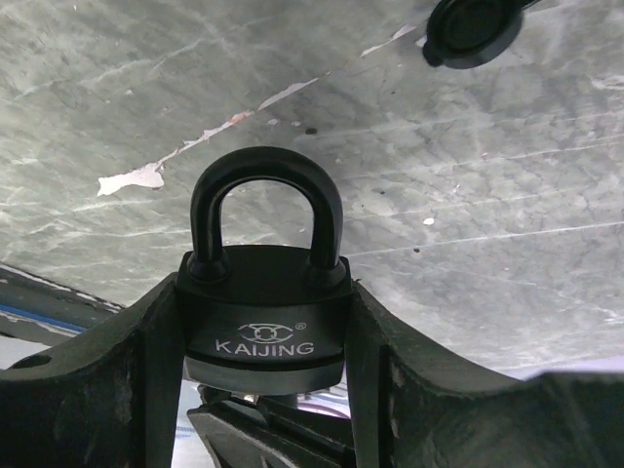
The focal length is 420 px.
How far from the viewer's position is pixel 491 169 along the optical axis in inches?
7.76

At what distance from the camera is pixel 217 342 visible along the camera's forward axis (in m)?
0.128

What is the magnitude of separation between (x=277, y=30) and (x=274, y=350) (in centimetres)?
9.8

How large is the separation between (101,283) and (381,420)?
24.0 centimetres

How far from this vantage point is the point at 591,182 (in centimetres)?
21.3

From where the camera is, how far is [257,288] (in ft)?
0.414

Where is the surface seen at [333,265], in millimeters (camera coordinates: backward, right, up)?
(-128, 6, -10)

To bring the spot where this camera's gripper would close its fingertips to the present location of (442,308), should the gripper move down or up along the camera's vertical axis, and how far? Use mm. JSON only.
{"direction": "down", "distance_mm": 44}

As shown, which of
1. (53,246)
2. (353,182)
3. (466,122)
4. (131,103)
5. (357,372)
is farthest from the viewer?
(53,246)

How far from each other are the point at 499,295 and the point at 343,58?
26.4 centimetres

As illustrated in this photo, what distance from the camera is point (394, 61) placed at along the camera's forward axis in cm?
14.2

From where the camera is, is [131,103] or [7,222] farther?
[7,222]

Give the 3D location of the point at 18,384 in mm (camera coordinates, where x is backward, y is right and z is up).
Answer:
(-48, -35, -18)

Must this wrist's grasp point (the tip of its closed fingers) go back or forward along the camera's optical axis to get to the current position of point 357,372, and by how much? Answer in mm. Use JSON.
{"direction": "back", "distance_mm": 32}

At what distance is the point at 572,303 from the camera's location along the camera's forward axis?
369 millimetres

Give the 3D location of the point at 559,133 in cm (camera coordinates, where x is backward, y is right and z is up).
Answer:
(-18.0, 10.2, 4.2)

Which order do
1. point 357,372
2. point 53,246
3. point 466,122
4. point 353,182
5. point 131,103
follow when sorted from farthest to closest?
point 53,246, point 353,182, point 466,122, point 131,103, point 357,372

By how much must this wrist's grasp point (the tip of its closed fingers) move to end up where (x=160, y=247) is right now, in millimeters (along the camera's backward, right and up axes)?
(-87, -72, 11)

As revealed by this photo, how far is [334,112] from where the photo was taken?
0.160 metres

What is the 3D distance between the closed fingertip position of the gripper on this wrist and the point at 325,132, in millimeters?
65

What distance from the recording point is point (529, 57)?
0.476 feet

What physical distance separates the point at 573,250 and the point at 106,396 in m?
0.291

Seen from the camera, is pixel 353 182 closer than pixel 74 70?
No

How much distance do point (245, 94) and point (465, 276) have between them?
0.710 feet

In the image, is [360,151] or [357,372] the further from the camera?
[360,151]

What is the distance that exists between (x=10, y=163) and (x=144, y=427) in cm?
13.8

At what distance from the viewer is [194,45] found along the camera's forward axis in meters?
0.130
